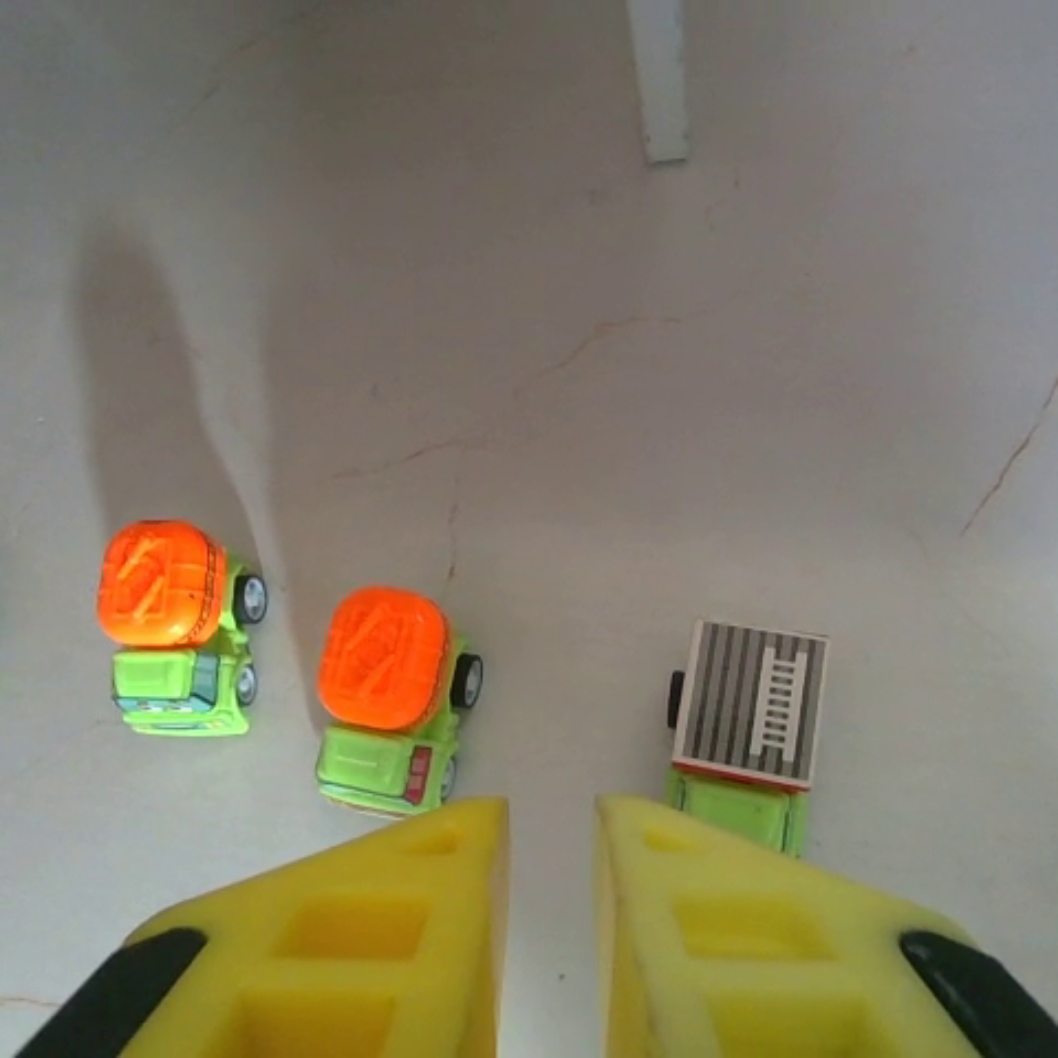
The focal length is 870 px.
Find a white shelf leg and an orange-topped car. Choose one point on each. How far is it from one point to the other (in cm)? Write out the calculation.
White shelf leg: at (664, 111), depth ≈ 22.2 cm
Orange-topped car: at (400, 677), depth ≈ 17.9 cm
Offset in the image plane ≈ 15.1 cm
Depth offset = 22.2 - 17.9 = 4.3 cm
Straight-line distance = sqrt(offset in the image plane^2 + depth offset^2) = sqrt(15.1^2 + 4.3^2) = 15.7 cm
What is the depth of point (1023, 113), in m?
0.226
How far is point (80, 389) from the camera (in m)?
0.260
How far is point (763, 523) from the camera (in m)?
0.209
